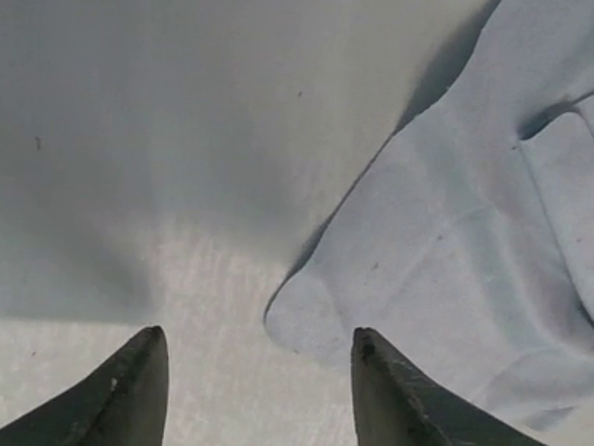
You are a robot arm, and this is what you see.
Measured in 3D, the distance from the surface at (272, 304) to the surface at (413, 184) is 4 centimeters.
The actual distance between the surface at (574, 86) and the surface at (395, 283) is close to 6 centimeters.
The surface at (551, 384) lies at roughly 23 centimeters from the camera.
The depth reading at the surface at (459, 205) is 17 centimeters.
